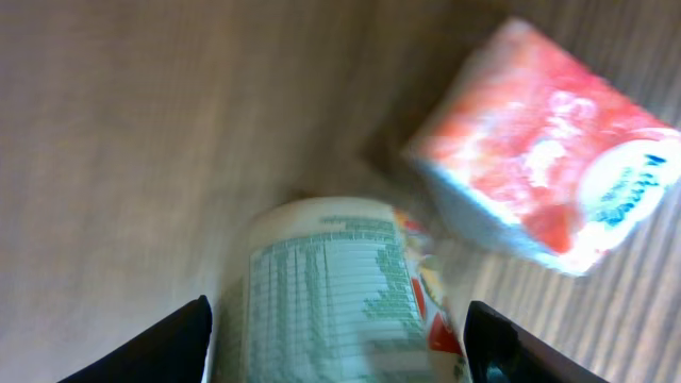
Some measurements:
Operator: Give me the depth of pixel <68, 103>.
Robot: About 14.7 cm.
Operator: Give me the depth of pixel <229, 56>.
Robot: About 14.1 cm.
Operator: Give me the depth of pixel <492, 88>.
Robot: About 11.5 cm.
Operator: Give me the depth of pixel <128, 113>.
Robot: About 14.5 cm.
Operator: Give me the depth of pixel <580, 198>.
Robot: About 11.4 cm.
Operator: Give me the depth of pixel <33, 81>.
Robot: About 14.7 cm.
